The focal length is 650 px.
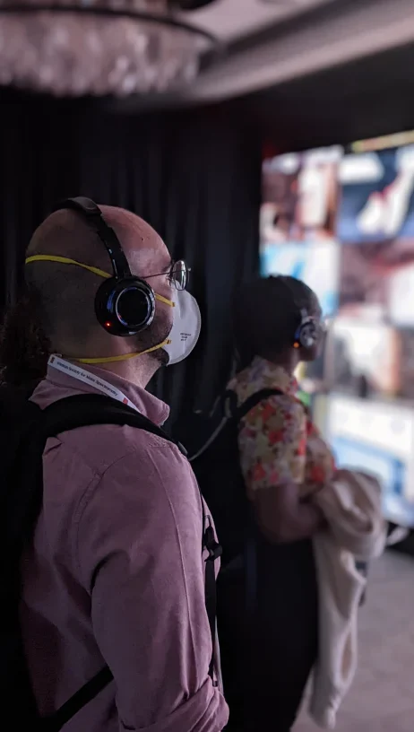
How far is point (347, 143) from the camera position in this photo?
3156 millimetres

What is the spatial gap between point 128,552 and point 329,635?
94 centimetres

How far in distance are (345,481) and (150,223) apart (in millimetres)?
812

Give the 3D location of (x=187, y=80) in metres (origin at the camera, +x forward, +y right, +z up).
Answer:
(3.25, -0.10, 1.42)

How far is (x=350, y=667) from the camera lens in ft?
4.88

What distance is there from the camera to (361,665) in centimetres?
231

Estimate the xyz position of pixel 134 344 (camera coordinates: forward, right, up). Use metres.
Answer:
(0.76, -0.08, 0.03)

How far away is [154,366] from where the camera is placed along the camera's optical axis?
79 cm

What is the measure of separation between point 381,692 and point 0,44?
2.40 metres

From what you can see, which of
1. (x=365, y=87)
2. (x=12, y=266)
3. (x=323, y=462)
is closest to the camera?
(x=12, y=266)

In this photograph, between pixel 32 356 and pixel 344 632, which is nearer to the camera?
pixel 32 356

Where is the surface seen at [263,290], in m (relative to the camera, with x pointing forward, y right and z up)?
(1.06, 0.09, 0.12)

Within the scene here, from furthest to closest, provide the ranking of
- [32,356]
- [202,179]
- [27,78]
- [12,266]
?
1. [27,78]
2. [202,179]
3. [12,266]
4. [32,356]

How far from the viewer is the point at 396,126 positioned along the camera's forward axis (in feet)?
9.66

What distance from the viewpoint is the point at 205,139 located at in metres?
2.12

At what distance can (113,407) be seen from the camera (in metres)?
0.69

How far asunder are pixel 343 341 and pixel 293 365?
2.20m

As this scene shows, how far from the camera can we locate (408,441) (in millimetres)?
3004

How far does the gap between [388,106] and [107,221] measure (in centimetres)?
258

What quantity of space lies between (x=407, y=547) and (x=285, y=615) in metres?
2.06

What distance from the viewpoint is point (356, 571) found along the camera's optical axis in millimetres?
1435

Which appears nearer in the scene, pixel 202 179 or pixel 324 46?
pixel 202 179

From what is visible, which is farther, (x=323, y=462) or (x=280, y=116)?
(x=280, y=116)
